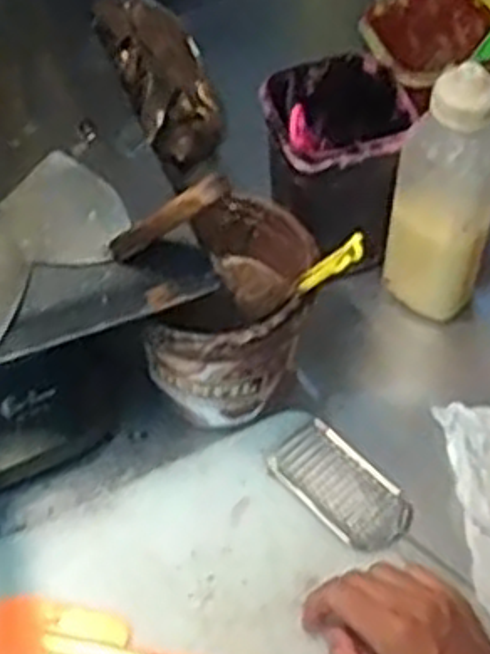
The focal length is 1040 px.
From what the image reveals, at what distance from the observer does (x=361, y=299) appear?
2.636 ft

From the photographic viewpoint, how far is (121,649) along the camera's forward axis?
0.663 meters

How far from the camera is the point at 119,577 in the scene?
69.8 centimetres

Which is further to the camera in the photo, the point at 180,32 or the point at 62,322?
the point at 180,32

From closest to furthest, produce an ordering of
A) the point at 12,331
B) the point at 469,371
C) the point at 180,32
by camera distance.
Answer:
the point at 12,331, the point at 469,371, the point at 180,32

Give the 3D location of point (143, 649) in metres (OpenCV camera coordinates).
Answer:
(-0.064, 0.200, 0.663)

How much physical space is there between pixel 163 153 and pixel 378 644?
0.453 metres

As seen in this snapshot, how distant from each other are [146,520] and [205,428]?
0.246 ft

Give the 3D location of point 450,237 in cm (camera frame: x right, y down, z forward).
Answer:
(14.2, -6.3, 72.5)

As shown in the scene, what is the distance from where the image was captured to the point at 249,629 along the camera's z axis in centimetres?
66.2

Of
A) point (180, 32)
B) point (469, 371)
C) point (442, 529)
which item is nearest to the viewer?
point (442, 529)

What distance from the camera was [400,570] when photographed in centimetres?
66.3

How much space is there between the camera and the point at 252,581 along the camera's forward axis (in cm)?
68.7

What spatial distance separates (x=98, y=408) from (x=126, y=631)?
0.156 metres

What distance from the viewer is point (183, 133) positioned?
885 mm

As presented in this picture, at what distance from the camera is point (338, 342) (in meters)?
0.798

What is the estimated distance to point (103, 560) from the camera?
70.4 cm

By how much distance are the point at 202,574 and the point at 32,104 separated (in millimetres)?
361

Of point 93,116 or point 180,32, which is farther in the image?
point 180,32

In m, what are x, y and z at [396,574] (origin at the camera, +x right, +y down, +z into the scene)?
(0.093, 0.151, 0.658)

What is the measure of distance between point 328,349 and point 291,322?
0.143 meters

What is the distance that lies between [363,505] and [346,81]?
30.5cm

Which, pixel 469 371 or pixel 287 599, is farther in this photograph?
pixel 469 371
